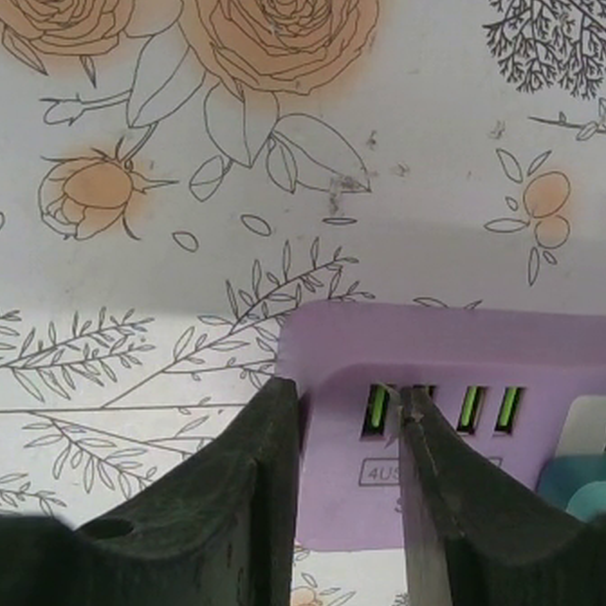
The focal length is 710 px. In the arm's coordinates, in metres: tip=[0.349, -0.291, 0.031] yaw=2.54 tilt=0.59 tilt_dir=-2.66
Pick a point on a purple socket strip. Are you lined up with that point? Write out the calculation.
Purple socket strip: at (339, 350)
Where the gripper would land: (345, 396)
Error right in the image ≈ -0.001 m
Error up in the image ≈ 0.010 m
Image right, in the arm's axes = (cos(yaw), sin(yaw)) = (cos(2.54), sin(2.54)) = (-0.824, 0.566)
Image up, in the arm's axes = (-sin(yaw), cos(yaw)) = (-0.566, -0.824)
Move = error right × image right + error up × image up = -0.001 × (-0.824, 0.566) + 0.010 × (-0.566, -0.824) = (-0.005, -0.009) m
Goal = tip + move = (0.349, -0.291) + (-0.005, -0.009) = (0.344, -0.300) m
Distance to move = √((-0.005)² + (-0.009)²) = 0.010 m
Lined up (within 0.02 m)? 0.010 < 0.02, so yes
